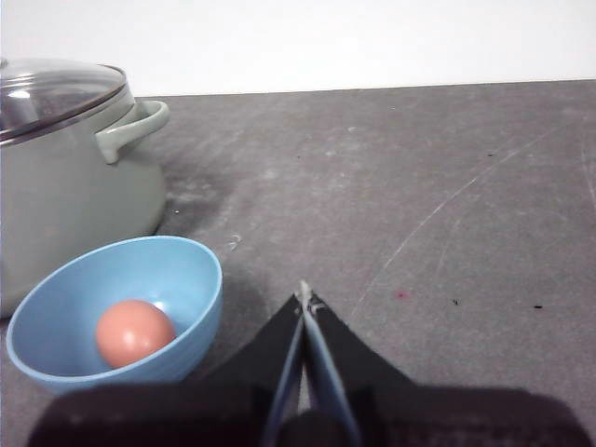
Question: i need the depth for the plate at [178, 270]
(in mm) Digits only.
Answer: 298

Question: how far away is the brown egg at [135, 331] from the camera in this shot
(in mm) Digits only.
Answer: 249

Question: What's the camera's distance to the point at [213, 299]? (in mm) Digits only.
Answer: 235

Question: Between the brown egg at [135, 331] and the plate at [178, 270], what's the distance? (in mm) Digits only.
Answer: 58

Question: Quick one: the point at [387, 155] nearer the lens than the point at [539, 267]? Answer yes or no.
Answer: No.

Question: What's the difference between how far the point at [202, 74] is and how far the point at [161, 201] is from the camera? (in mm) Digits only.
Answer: 407

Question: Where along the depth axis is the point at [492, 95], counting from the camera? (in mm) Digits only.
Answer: 653

